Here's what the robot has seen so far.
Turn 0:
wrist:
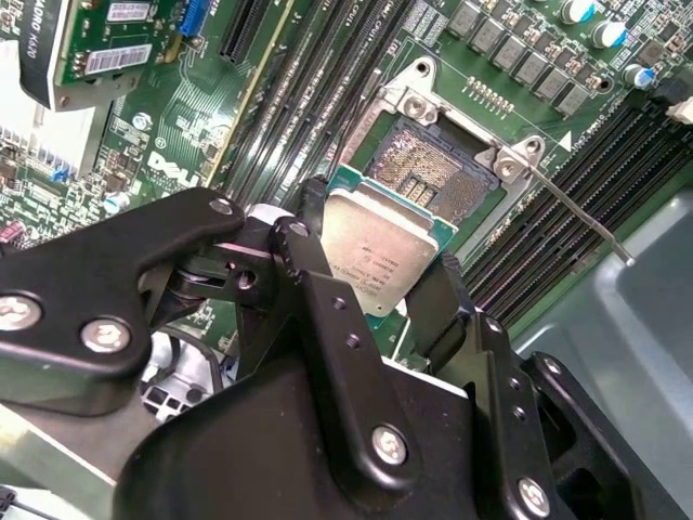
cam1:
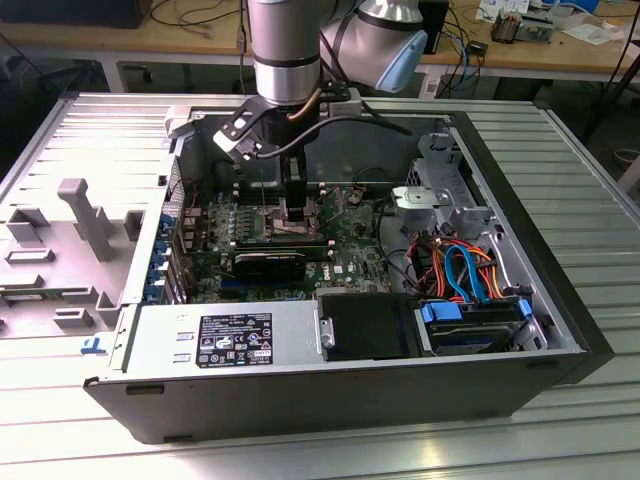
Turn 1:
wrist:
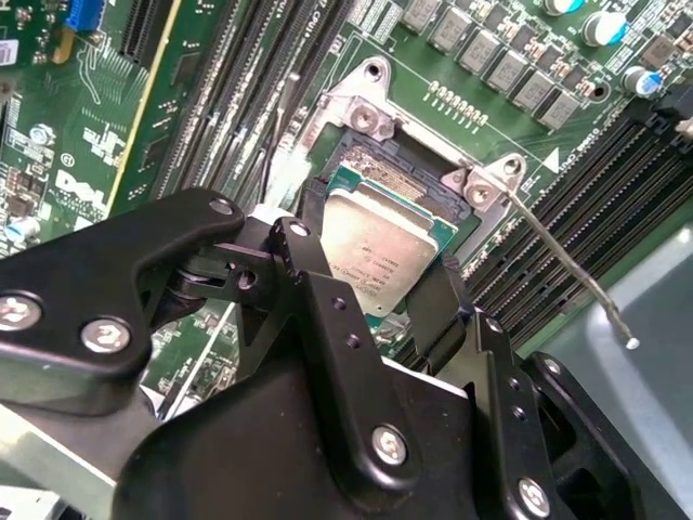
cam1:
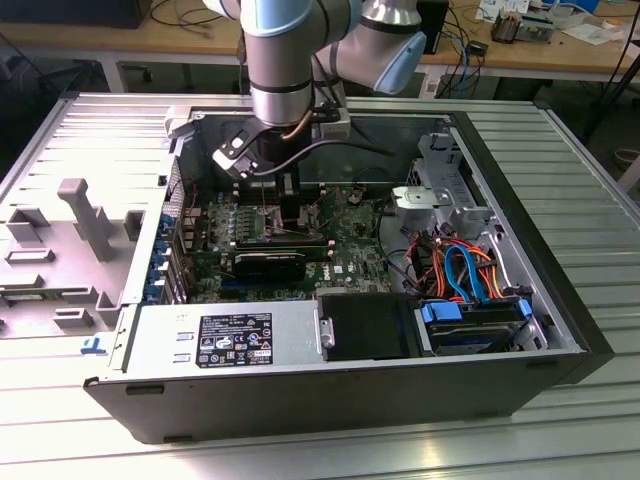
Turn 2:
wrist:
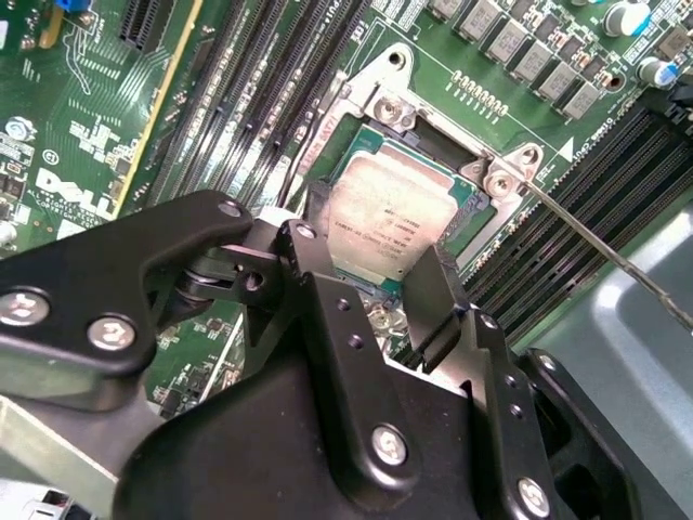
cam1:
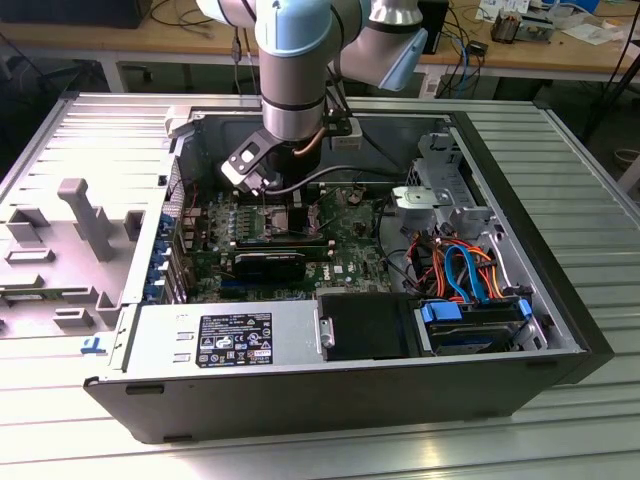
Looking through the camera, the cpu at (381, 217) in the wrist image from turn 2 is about 14.9 cm away.
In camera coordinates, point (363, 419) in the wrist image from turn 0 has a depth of 6.4 cm.
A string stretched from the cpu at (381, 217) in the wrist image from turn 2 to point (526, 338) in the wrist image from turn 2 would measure 9.1 cm.
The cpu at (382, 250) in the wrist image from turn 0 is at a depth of 14.9 cm.
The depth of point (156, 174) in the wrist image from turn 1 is 15.4 cm.
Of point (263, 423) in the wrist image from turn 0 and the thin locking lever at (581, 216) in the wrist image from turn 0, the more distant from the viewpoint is the thin locking lever at (581, 216) in the wrist image from turn 0.
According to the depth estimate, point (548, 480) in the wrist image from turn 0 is 7.3 cm from the camera.
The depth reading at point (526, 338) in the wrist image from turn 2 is 18.6 cm.
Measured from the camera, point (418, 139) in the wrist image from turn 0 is 17.9 cm away.
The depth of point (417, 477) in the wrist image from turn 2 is 6.3 cm.
